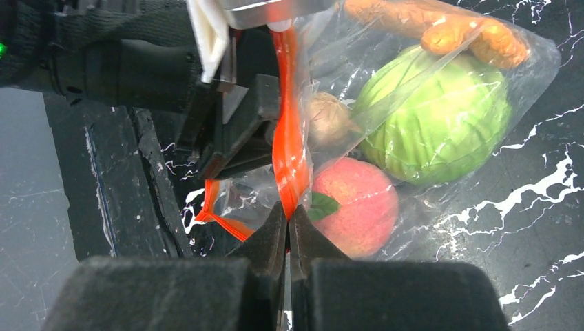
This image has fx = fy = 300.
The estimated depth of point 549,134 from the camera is 0.23 meters.
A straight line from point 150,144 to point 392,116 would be 0.28 meters long.
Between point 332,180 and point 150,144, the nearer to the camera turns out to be point 332,180.
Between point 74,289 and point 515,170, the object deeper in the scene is point 515,170.
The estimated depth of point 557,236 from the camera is 0.21 meters.
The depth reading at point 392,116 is 0.19 meters.
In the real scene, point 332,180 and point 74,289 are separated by 0.18 meters, point to point.
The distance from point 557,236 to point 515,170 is 0.05 meters.
